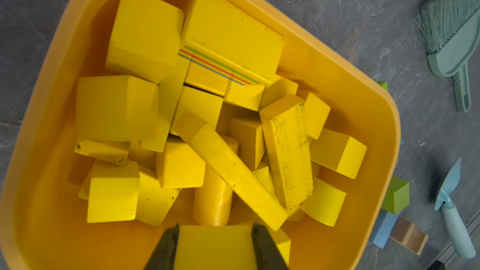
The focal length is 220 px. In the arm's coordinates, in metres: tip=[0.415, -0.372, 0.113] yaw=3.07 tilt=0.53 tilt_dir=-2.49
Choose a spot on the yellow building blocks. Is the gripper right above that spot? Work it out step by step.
Yellow building blocks: at (115, 107)
Spot straight below the gripper: (174, 185)
Error right in the picture: about -0.033 m
Error up in the picture: about 0.051 m
Picture right, in the arm's axes = (cos(yaw), sin(yaw)) = (cos(3.07), sin(3.07)) = (-0.997, 0.072)
Picture up, in the arm's axes = (-sin(yaw), cos(yaw)) = (-0.072, -0.997)
Move = error right * picture right + error up * picture up = -0.033 * (-0.997, 0.072) + 0.051 * (-0.072, -0.997) = (0.029, -0.053) m
New position = tip + move = (0.415, -0.372) + (0.029, -0.053) = (0.444, -0.425) m
Distance to move = sqrt(0.029^2 + (-0.053)^2) = 0.060 m
Lined up (within 0.02 m)? 0.060 >= 0.02, so no
